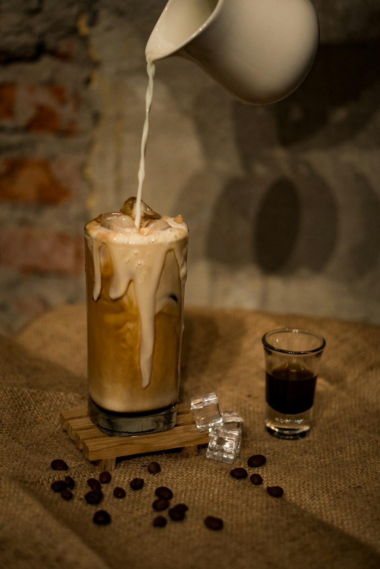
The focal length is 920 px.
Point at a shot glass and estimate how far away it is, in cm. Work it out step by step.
Pixel: (290, 381)
Endpoints: (287, 437), (294, 328)
Size in pixels = √((294 - 287)² + (437 - 328)²) = 109 px
Real size ≈ 7.2 cm
Distance from the camera = focal length × real size / size in pixels = 920 × 7.2 / 109 = 60.8 cm
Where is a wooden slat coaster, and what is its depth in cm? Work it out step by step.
Pixel: (131, 444)
Endpoints: (69, 437), (207, 437)
Size in pixels = 207 - 69 = 138 px
Real size ≈ 8.5 cm
Distance from the camera = focal length × real size / size in pixels = 920 × 8.5 / 138 = 56.7 cm
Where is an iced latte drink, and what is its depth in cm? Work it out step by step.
Pixel: (134, 319)
Endpoints: (133, 433), (134, 200)
Size in pixels = √((134 - 133)² + (433 - 200)²) = 233 px
Real size ≈ 14.1 cm
Distance from the camera = focal length × real size / size in pixels = 920 × 14.1 / 233 = 55.7 cm
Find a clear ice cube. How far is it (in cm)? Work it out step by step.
Pixel: (143, 210)
Endpoints: (122, 205), (160, 216)
Size in pixels = √((160 - 122)² + (216 - 205)²) = 40 px
Real size ≈ 2.4 cm
Distance from the camera = focal length × real size / size in pixels = 920 × 2.4 / 40 = 55.2 cm
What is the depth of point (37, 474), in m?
0.541
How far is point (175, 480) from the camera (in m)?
0.550
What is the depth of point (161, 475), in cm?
55.4
